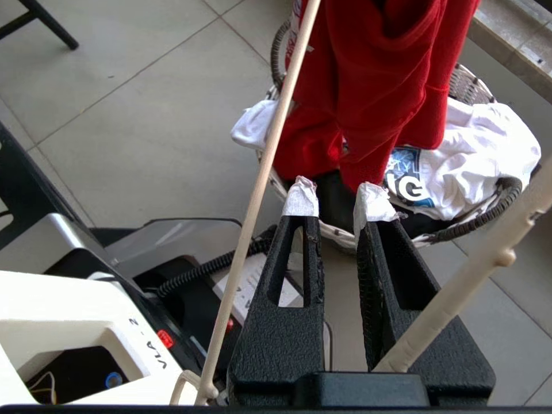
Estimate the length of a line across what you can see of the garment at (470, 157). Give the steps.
Real span: about 20.9 cm
Edge pixels: (412, 211), (517, 115)
Apparent span = sqrt((517 - 412)^2 + (211 - 115)^2) = 142 px
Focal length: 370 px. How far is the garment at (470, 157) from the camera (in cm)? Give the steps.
Distance from the camera = focal length * real span / apparent span = 370 * 20.9 / 142 = 54.5 cm
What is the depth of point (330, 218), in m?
0.55
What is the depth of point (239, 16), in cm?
108.1
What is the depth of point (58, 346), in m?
0.29
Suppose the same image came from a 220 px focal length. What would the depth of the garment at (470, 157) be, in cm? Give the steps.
Distance from the camera = focal length * real span / apparent span = 220 * 20.9 / 142 = 32.4 cm
